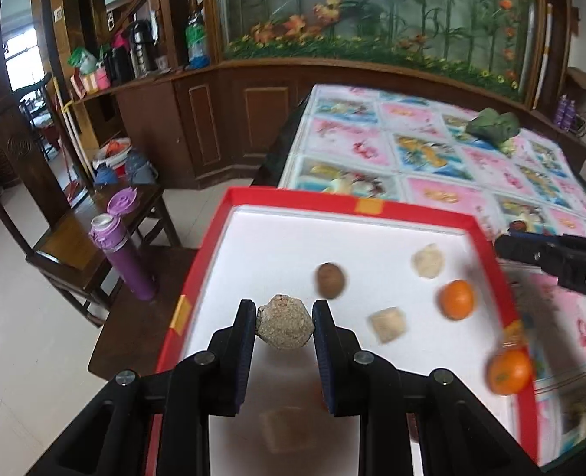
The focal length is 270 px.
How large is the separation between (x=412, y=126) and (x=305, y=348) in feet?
1.490

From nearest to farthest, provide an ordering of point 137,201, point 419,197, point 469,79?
point 419,197
point 137,201
point 469,79

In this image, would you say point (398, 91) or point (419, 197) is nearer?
point (419, 197)

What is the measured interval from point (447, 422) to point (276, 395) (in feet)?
0.372

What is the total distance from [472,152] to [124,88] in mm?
1482

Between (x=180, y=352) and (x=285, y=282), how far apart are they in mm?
90

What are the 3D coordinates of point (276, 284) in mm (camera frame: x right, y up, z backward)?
(-12, -34, -195)

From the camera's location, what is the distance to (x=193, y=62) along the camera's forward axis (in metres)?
1.040

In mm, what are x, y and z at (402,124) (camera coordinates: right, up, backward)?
(209, 214, -445)

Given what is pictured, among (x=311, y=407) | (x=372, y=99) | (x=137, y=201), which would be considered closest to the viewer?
(x=311, y=407)

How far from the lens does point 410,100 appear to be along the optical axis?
51.8 cm

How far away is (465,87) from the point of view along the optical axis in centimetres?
94.9

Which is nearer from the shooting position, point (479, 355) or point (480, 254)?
point (479, 355)

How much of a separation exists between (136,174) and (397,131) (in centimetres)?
132.0

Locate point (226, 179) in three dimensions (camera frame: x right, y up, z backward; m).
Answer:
(-0.385, 0.340, -1.501)

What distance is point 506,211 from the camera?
0.913ft

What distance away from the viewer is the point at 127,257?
0.401 m

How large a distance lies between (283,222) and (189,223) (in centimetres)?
114.7

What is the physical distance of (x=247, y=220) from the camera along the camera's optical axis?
0.240 metres

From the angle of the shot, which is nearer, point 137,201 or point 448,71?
point 137,201

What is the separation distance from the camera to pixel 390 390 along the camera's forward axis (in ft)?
0.206

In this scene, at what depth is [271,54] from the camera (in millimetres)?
1063

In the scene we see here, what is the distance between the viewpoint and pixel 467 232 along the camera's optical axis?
0.774ft
